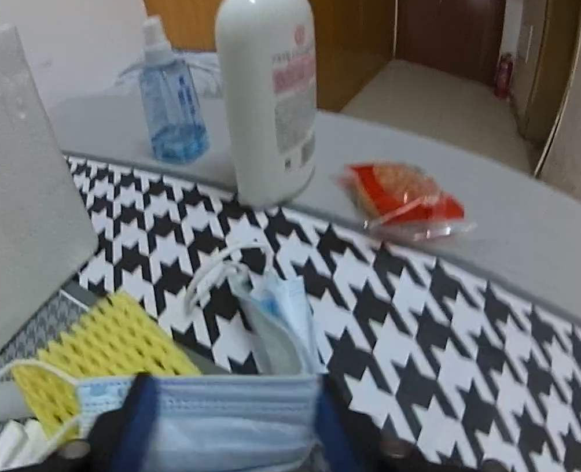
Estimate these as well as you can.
Is the grey table at pixel (522, 220) less than 10 cm from the camera?
A) Yes B) No
B)

Measure the straight-line distance from the grey table at pixel (522, 220) to the pump bottle at pixel (268, 92).
A) 43.0 cm B) 21.4 cm
B)

What's the straight distance from pixel (336, 100) over to pixel (280, 261)?
A) 106.2 cm B) 56.2 cm C) 200.7 cm D) 29.7 cm
C)

If I'm looking through this camera, how far away is pixel (48, 32)?
A) 157.4 cm B) 88.7 cm
B)

What is the depth value of the pump bottle at pixel (268, 92)?
A) 30.5 cm B) 18.4 cm
B)

The blue mask at pixel (227, 431) — depth?
A) 10.0 cm B) 5.3 cm C) 2.7 cm D) 1.4 cm
A)

How far is the blue mask at pixel (227, 431) to pixel (332, 363)?
A) 12.0 cm B) 4.2 cm C) 7.1 cm
C)

